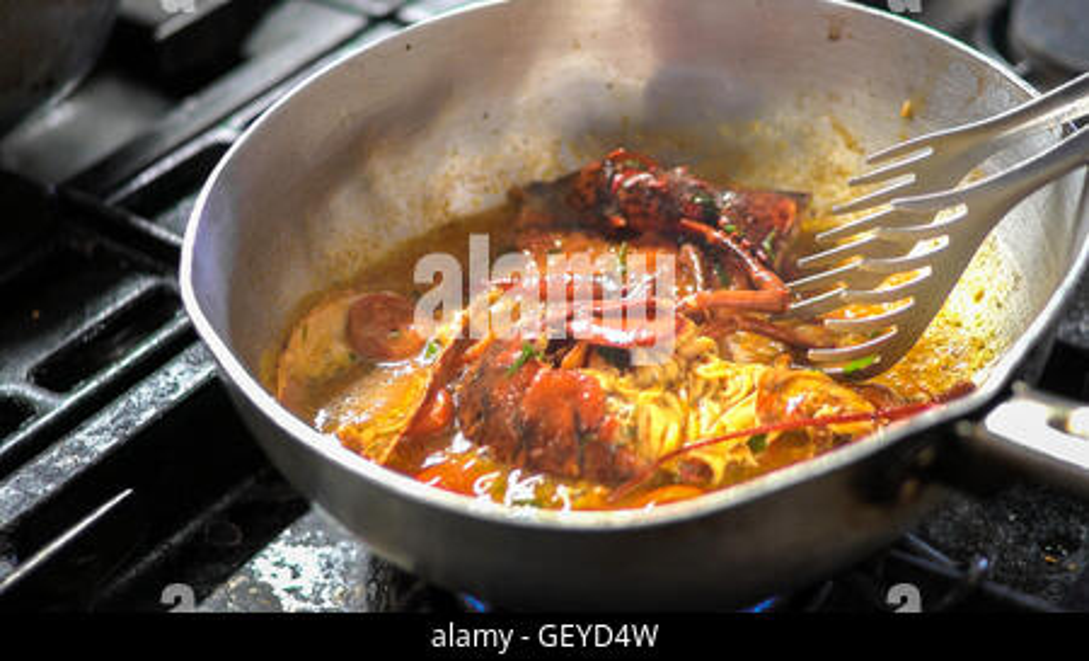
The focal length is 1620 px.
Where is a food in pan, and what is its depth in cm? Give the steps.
Location: (591, 349)
Endpoints: (277, 369), (964, 388)
Apparent size = √((964 − 277)² + (388 − 369)²) = 687 px
Real size ≈ 21.0 cm
Depth = focal length × real size / apparent size = 1620 × 21.0 / 687 = 49.5 cm
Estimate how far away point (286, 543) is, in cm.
47.8
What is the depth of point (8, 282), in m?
0.55
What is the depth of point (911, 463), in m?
0.38
